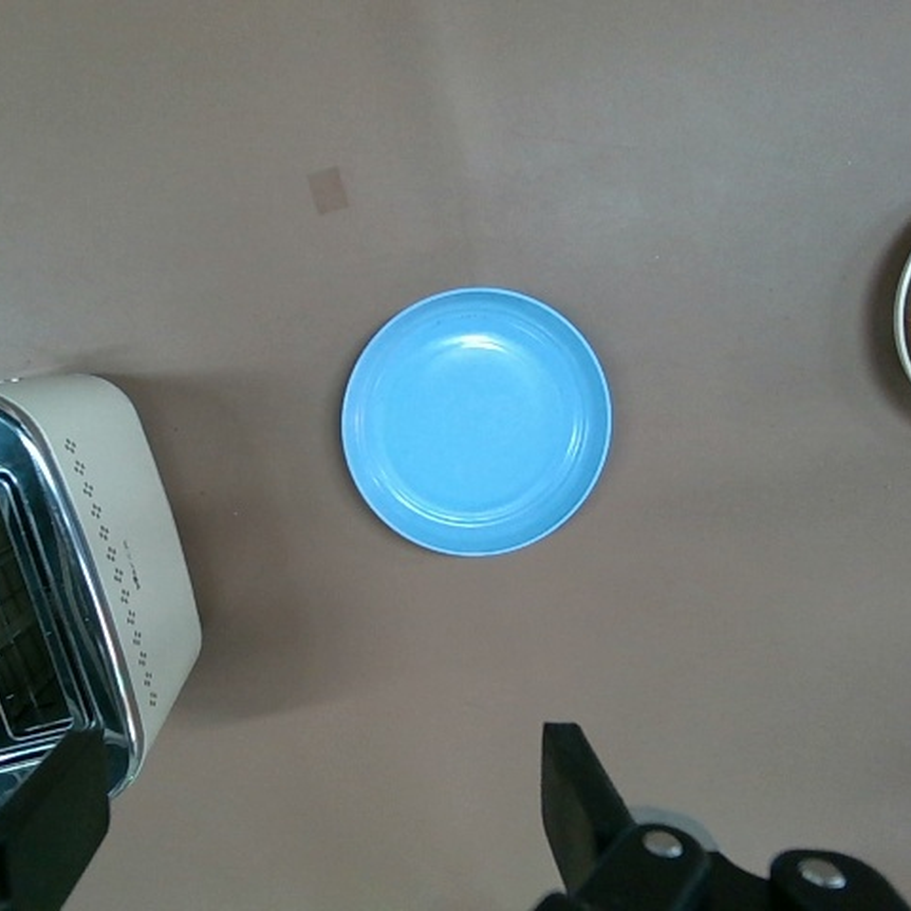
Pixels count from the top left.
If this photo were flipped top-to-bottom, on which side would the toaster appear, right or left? left
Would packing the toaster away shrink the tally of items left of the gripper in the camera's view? yes
